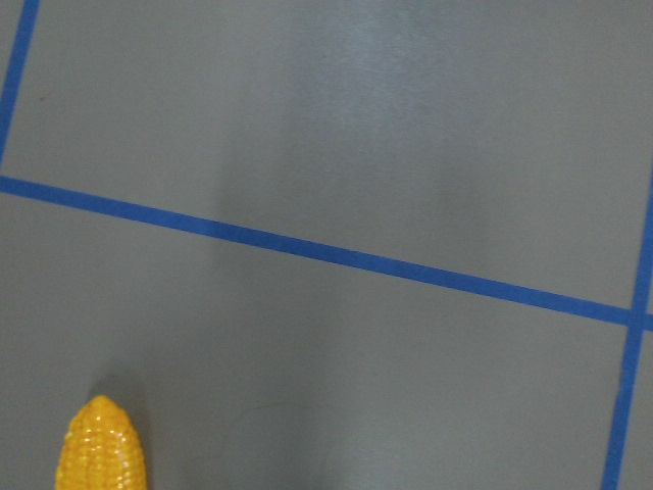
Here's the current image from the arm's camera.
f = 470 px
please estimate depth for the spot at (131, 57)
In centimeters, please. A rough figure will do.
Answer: Approximately 29 cm
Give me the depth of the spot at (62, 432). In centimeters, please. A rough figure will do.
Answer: Approximately 28 cm
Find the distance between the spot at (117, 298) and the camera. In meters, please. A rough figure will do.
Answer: Approximately 0.28 m
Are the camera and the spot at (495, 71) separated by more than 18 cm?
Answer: Yep
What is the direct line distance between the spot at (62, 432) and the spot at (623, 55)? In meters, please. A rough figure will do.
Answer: Approximately 0.41 m
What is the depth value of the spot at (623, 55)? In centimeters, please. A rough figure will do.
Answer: Approximately 29 cm
